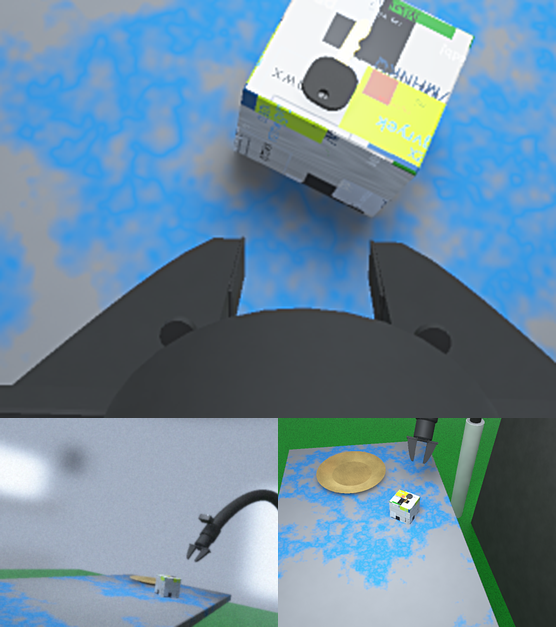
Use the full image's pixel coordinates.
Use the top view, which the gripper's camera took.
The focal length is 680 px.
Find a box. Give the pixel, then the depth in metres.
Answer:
(383,100), 0.259 metres

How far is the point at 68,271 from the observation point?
29.9 cm

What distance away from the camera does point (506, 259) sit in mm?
324

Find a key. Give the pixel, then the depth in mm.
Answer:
[335, 73], 256 mm

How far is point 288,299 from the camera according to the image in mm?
307

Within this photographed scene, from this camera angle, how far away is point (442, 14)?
0.353 meters

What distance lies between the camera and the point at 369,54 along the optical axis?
0.863ft

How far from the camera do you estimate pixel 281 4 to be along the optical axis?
344 mm

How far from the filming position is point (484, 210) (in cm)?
32.8
